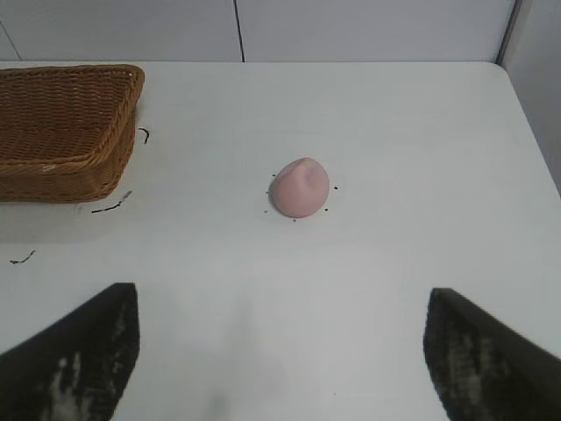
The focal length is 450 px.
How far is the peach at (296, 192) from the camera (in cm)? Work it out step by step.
Real span: about 6.7 cm
Edges: (276, 209), (325, 170)
Apparent span = sqrt((325 - 276)^2 + (209 - 170)^2) = 63 px
Depth = focal length * real span / apparent span = 450 * 6.7 / 63 = 47.9 cm
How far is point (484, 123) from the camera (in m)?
0.584
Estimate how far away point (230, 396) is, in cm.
36.0
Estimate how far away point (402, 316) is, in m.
0.401
